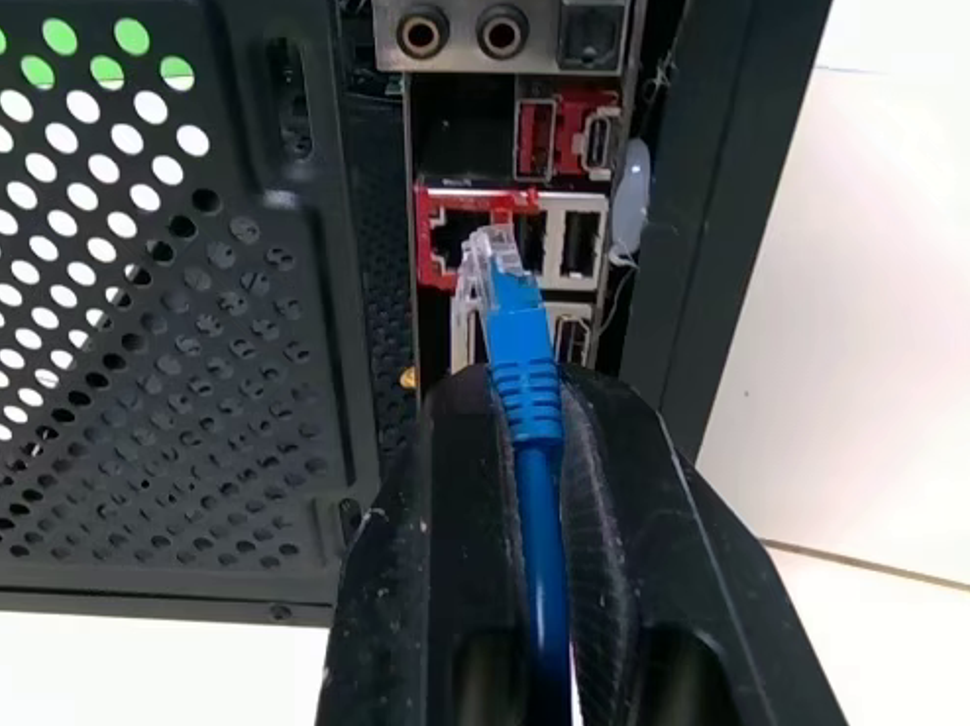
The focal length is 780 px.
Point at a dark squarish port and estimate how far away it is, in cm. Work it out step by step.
Position in the image: (580, 222)
Opposite edges: (576, 275), (583, 212)
Span in the image = sqrt((583 - 576)**2 + (275 - 212)**2) = 63 px
Physical span ~ 1.1 cm
Depth = focal length * physical span / span in the image = 780 * 1.1 / 63 = 13.6 cm
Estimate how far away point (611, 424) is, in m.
0.075
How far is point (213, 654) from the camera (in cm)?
20.3
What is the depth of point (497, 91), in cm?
12.5
